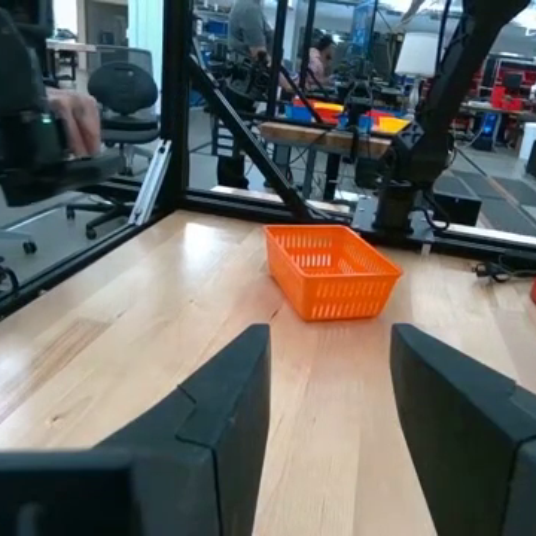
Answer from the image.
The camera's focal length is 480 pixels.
- gripper tip distance to the orange basket at (314, 280) (inches): 14.4
